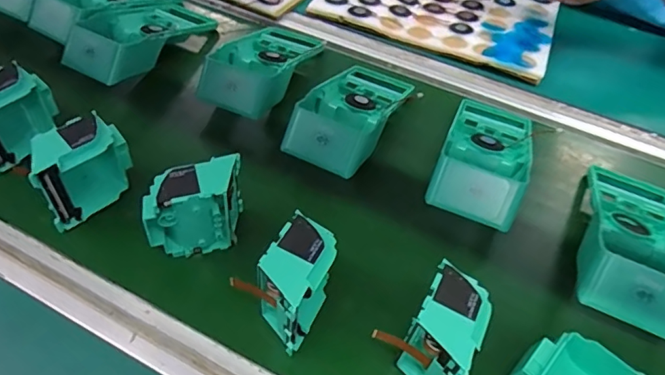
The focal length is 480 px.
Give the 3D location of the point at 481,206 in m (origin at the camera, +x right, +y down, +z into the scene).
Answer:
(0.132, 0.016, 0.429)

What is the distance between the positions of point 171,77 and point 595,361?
0.506 meters

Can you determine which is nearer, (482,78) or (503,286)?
(503,286)

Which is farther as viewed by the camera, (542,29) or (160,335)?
(542,29)

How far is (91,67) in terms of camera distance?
1.693 ft

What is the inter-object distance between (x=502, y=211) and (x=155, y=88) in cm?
40.3

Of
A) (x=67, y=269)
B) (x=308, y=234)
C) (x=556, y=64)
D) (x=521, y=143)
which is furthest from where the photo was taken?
(x=556, y=64)

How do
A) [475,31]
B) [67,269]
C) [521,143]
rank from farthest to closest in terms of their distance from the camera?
[475,31], [521,143], [67,269]

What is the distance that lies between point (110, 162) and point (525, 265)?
1.246ft

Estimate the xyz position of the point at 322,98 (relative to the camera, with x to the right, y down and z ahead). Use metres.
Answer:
(-0.011, -0.096, 0.512)

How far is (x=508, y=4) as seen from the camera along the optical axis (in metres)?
0.721

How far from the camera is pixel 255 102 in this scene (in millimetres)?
495

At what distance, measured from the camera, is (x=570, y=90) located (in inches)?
30.64

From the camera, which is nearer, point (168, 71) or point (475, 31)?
point (168, 71)

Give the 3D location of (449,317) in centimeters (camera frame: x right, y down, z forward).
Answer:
(7.5, 8.3, 31.0)

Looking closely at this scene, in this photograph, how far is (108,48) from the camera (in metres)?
0.499

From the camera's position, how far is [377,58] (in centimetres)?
62.4

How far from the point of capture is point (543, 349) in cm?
35.1

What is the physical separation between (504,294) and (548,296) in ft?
0.130

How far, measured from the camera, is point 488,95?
577mm

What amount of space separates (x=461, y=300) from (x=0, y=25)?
24.64 inches

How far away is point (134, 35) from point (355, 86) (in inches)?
11.13

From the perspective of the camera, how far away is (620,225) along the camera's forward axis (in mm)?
446
